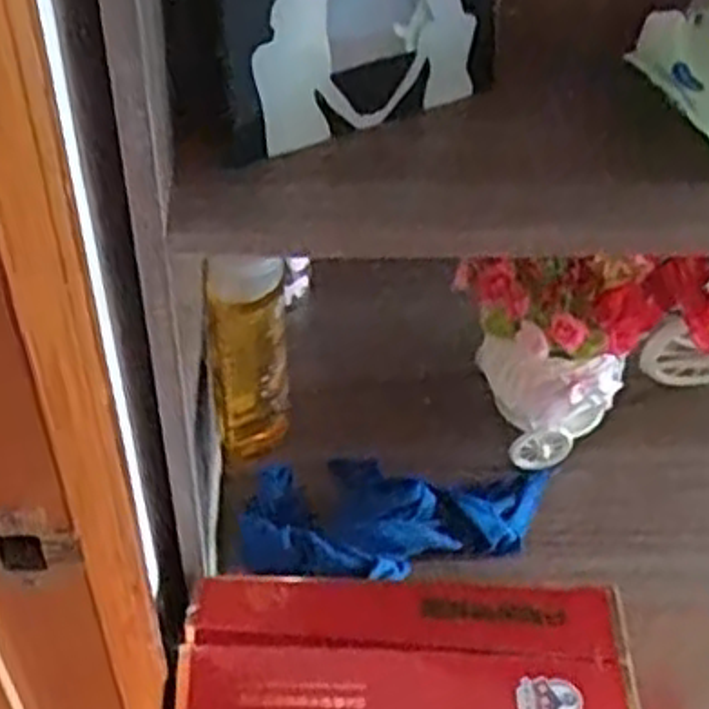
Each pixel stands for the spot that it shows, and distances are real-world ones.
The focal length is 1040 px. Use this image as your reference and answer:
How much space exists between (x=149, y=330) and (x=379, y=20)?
0.20 meters

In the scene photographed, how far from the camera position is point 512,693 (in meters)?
0.66

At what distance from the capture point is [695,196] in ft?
1.77

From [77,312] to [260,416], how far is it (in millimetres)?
451

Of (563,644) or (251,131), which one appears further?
(563,644)

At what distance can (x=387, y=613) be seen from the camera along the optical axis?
697 mm

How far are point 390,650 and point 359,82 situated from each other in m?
0.35

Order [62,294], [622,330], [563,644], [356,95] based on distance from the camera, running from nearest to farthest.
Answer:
[62,294]
[356,95]
[563,644]
[622,330]

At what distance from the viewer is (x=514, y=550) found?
791mm

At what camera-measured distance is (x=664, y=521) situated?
837 mm

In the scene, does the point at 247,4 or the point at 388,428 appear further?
the point at 388,428

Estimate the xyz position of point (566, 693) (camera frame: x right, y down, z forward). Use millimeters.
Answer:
(131, 209, 662)

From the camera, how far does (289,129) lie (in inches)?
21.57

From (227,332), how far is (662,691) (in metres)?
0.45

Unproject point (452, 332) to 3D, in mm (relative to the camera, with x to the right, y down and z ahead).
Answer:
(82, -19, 877)

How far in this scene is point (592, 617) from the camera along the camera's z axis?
711mm

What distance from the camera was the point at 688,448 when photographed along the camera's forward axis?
893mm

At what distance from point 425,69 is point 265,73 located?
0.328ft

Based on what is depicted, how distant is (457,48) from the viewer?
0.57m

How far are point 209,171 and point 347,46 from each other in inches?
3.88

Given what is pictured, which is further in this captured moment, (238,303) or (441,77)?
(238,303)

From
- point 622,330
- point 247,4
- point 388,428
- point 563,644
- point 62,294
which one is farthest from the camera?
point 388,428

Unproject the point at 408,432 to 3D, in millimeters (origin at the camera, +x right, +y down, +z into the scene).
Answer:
(45, 63, 863)
